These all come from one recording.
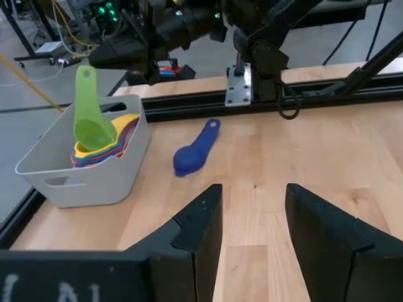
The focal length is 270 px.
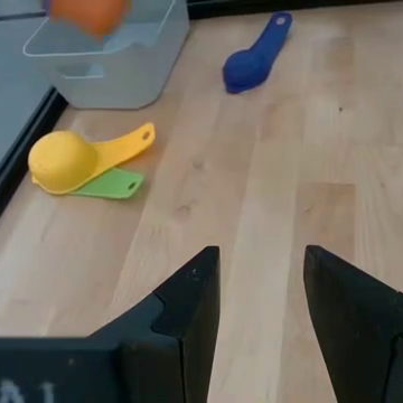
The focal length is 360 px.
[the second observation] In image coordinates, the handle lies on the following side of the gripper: right.
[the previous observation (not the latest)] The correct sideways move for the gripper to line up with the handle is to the left.
